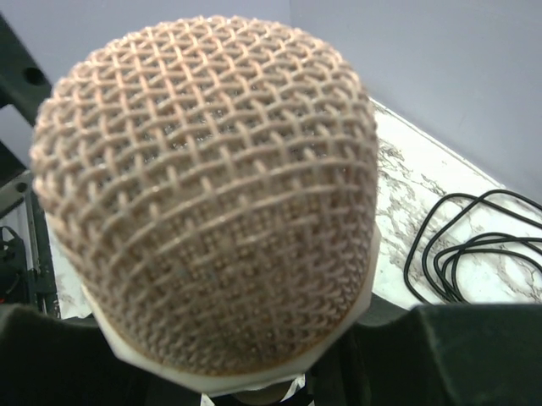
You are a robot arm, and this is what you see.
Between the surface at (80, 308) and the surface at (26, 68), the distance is 48 centimetres.
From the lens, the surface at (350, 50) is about 72 centimetres away.
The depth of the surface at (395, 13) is 56 centimetres.
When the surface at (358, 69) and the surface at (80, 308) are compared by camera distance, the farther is the surface at (358, 69).
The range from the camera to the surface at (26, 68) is 15 centimetres.
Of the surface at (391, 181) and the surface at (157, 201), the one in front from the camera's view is the surface at (157, 201).
